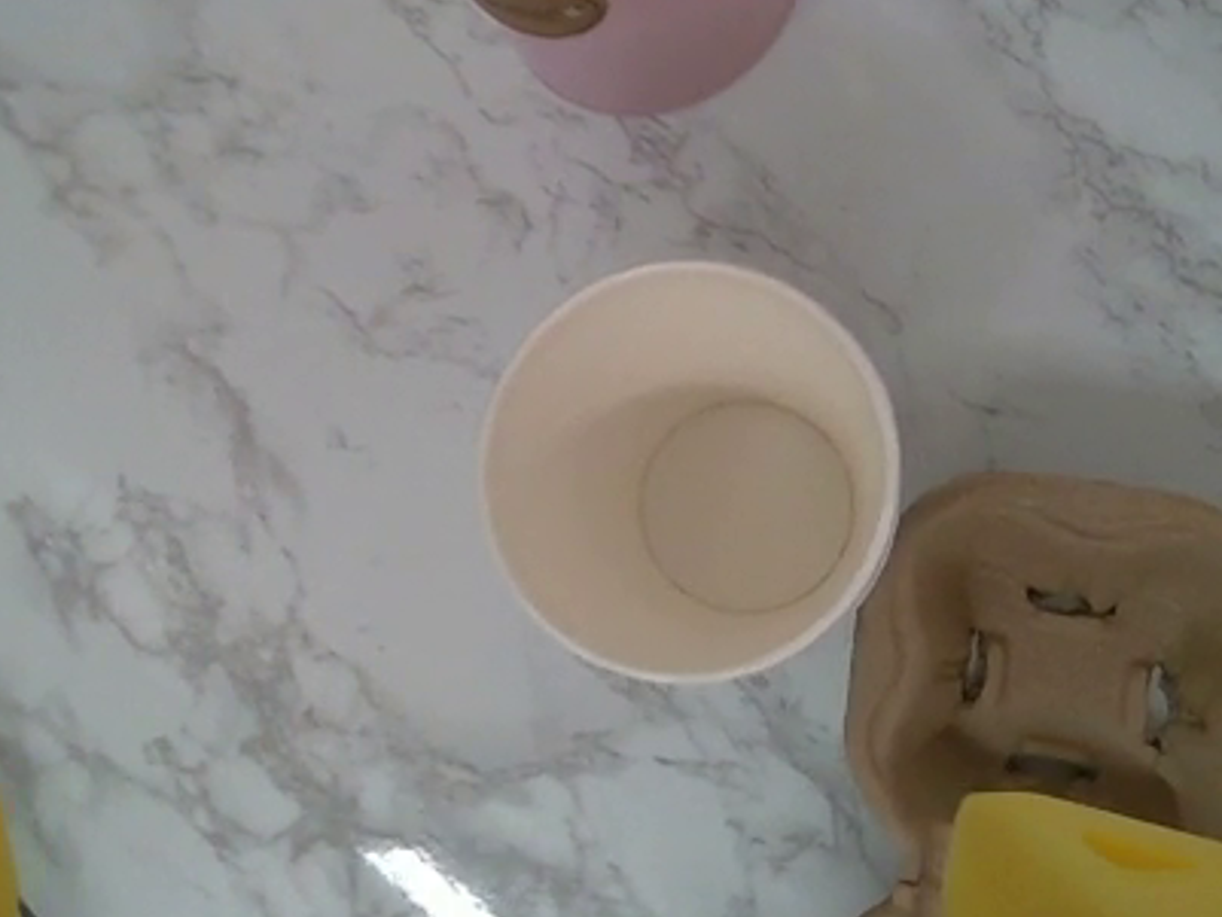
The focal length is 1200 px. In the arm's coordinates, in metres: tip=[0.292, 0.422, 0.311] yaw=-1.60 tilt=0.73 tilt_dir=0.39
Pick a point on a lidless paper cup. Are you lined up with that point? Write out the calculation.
Lidless paper cup: at (693, 470)
Going straight down, the gripper lands at: (815, 704)
Offset right in the picture ≈ -0.032 m
Offset up in the picture ≈ 0.071 m
Picture right, in the arm's axes = (cos(yaw), sin(yaw)) = (cos(-1.60), sin(-1.60)) = (-0.029, -1.000)
Picture up, in the arm's axes = (-sin(yaw), cos(yaw)) = (1.000, -0.029)
Move = offset right × picture right + offset up × picture up = -0.032 × (-0.029, -1.000) + 0.071 × (1.000, -0.029) = (0.072, 0.030) m
Goal = tip + move = (0.292, 0.422) + (0.072, 0.030) = (0.364, 0.452) m
Length of the move = √(0.072² + 0.030²) = 0.078 m
Lined up (within 0.02 m)? 0.078 ≥ 0.02, so no
